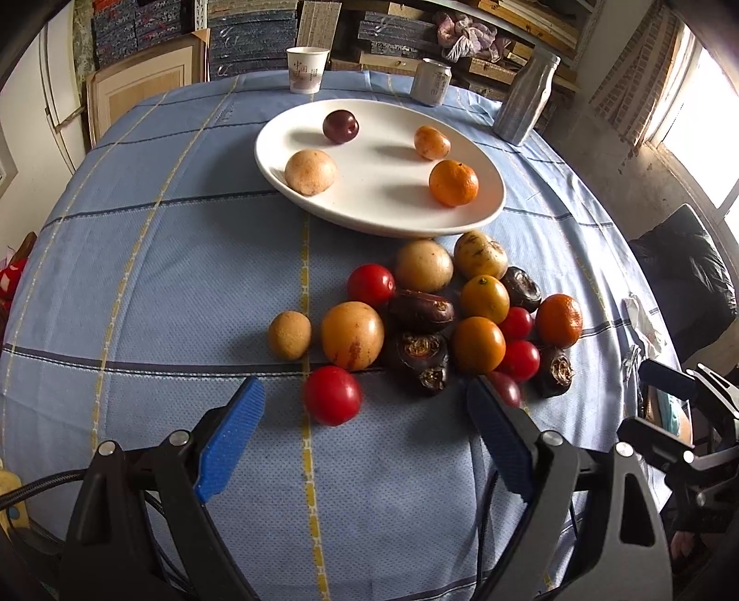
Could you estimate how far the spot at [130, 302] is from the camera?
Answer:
Looks like 16.4 cm.
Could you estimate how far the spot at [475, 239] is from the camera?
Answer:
Looks like 19.7 cm.
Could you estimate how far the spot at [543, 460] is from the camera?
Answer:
Looks like 6.2 cm.
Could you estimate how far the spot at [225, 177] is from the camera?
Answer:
Looks like 24.2 cm.
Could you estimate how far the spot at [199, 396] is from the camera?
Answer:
Looks like 14.7 cm.
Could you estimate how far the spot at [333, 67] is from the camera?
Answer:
Looks like 94.1 cm.
